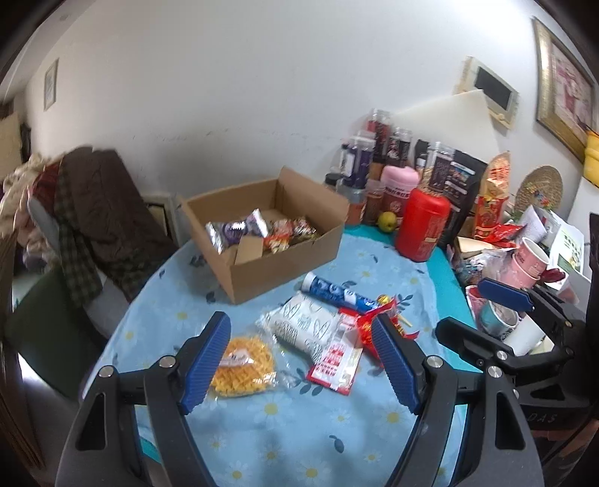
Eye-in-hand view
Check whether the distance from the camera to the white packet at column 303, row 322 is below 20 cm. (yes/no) No.
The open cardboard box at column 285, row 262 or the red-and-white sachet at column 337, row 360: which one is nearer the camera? The red-and-white sachet.
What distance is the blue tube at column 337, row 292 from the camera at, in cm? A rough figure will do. About 36 cm.
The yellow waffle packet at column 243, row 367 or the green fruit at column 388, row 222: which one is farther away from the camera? The green fruit.
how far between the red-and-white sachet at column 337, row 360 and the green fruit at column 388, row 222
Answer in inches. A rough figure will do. About 15 in.
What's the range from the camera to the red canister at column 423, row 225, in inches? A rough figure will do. About 17 in.
